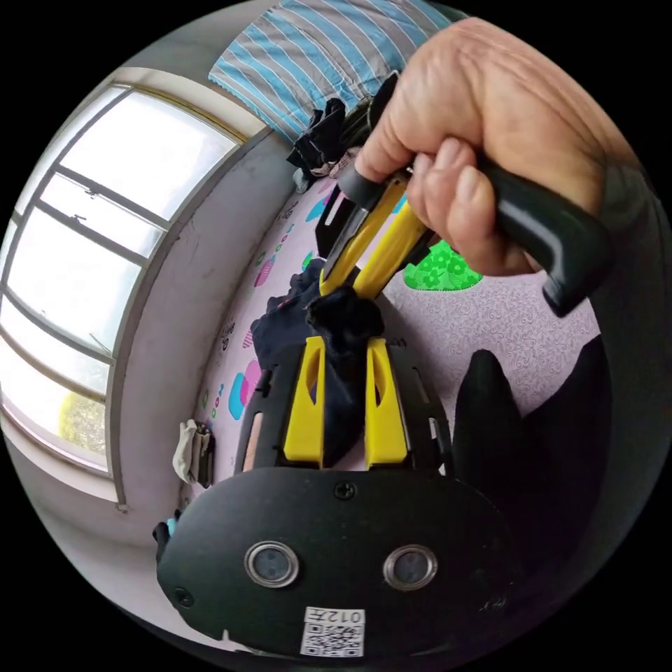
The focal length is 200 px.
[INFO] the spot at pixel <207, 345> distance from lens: 987 millimetres
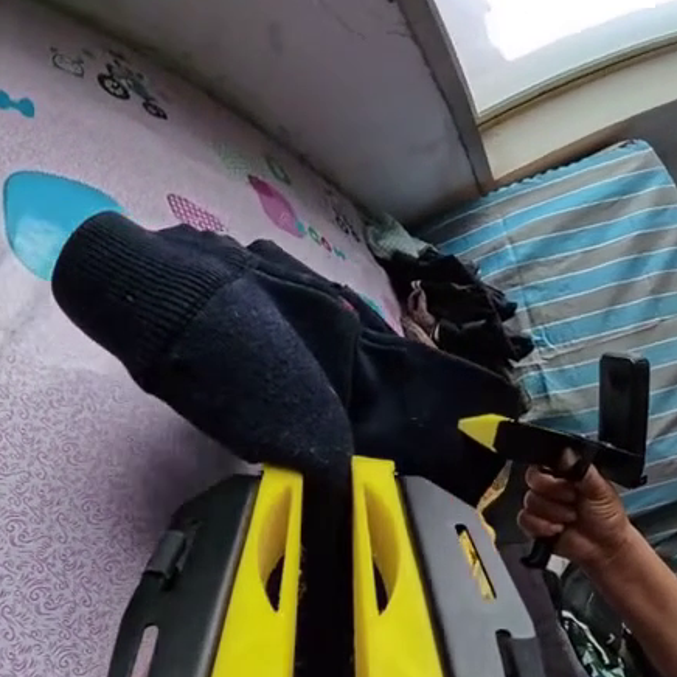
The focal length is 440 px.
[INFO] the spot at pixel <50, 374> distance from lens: 277 millimetres
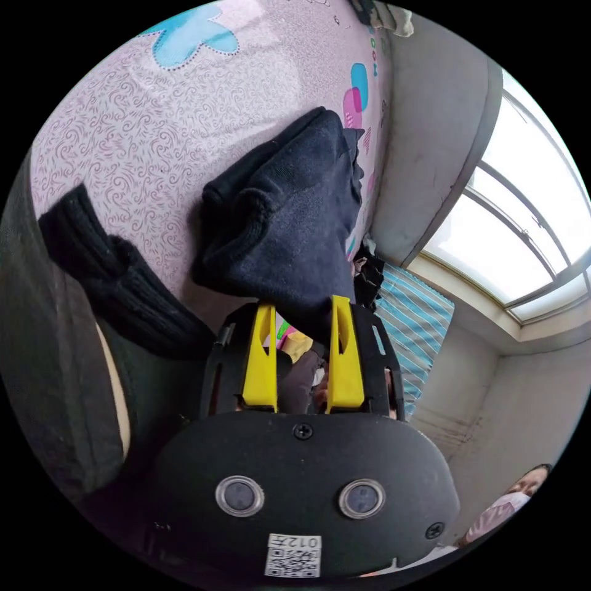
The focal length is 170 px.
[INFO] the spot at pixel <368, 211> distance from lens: 948 millimetres
